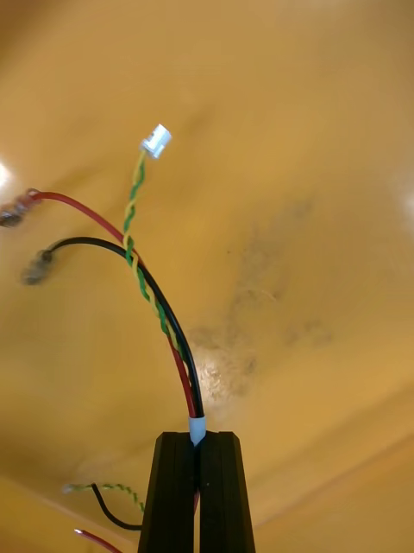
Ranking the surface at <53, 489> and the surface at <177, 102> by distance from the camera, which comes out farther?
The surface at <53, 489>
the surface at <134, 467> or the surface at <146, 111> nearer to camera
The surface at <146, 111>
Report the depth value at the surface at <32, 510>. [millimeters]
177 millimetres
